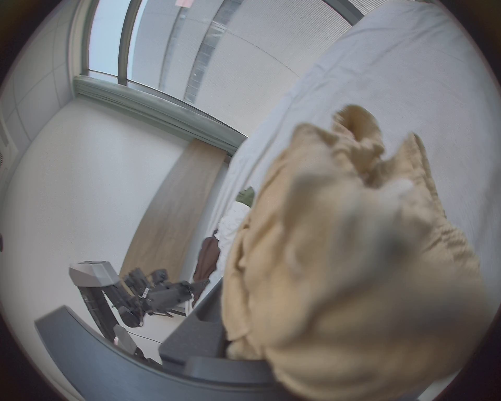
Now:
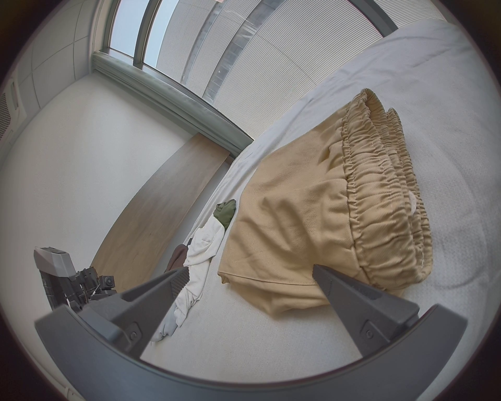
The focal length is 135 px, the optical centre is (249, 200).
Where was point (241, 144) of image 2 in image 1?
[236, 143]
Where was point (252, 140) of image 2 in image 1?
[246, 137]
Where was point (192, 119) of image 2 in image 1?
[186, 127]
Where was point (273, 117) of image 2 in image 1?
[262, 113]
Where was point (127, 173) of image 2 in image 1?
[136, 187]
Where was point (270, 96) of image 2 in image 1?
[256, 94]
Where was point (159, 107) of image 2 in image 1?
[152, 120]
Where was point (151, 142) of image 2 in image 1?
[152, 155]
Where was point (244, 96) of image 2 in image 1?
[232, 98]
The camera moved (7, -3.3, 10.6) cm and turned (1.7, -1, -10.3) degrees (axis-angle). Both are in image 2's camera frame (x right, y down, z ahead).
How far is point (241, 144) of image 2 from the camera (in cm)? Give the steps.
Same point in image 1: (236, 143)
Lens distortion: small
Without the rotation = (236, 143) rotated by (-1.7, 1, 10.3) degrees = (248, 147)
Shift in x = 248 − 241 = 7 px, too small to triangulate
Depth ≈ 118.1 cm
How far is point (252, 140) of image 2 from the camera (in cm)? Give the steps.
Same point in image 1: (246, 137)
Lens distortion: small
Without the rotation = (246, 137) rotated by (-1.7, 1, 10.3) degrees = (259, 142)
Shift in x = 259 − 252 = 7 px, too small to triangulate
Depth ≈ 115.2 cm
